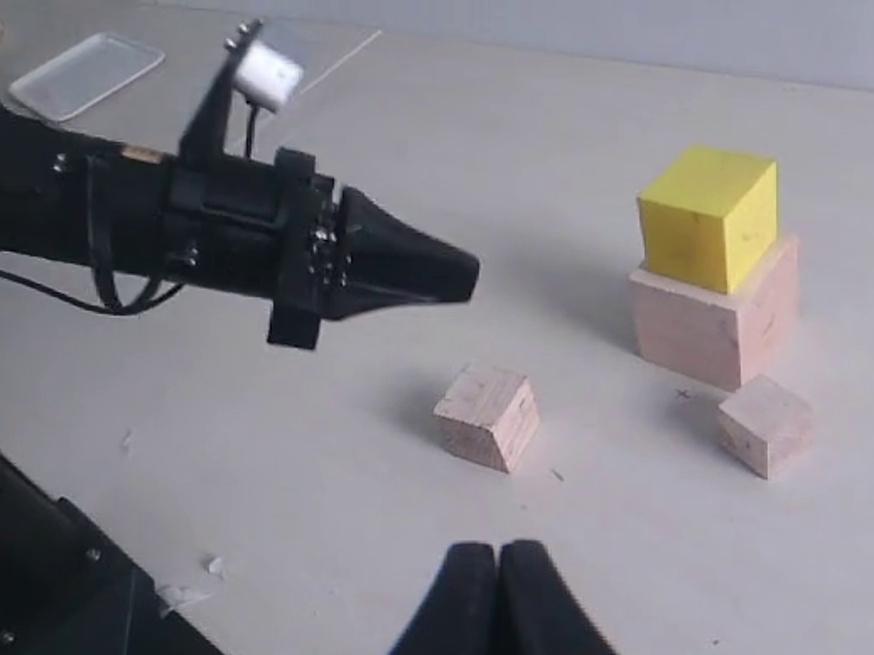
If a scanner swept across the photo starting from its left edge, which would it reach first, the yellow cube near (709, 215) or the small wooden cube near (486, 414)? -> the small wooden cube
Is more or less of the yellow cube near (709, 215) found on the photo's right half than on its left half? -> more
